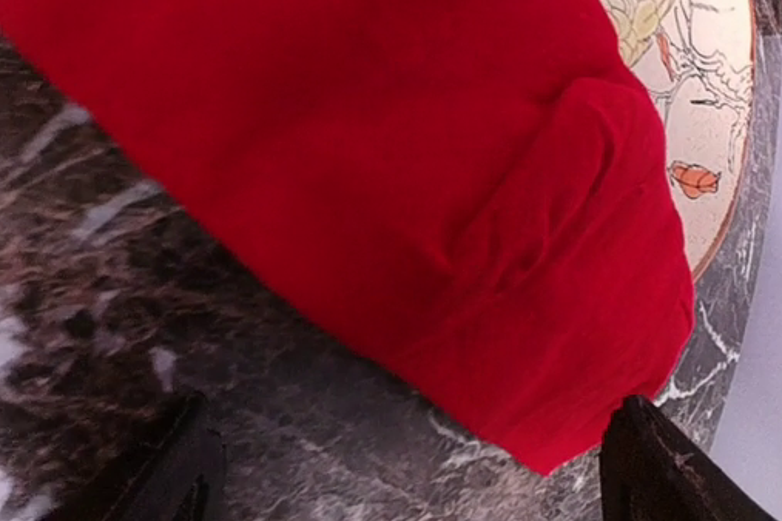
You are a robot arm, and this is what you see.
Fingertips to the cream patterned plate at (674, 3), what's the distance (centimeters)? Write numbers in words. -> eighteen centimetres
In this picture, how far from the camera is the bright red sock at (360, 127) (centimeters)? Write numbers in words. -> seven centimetres
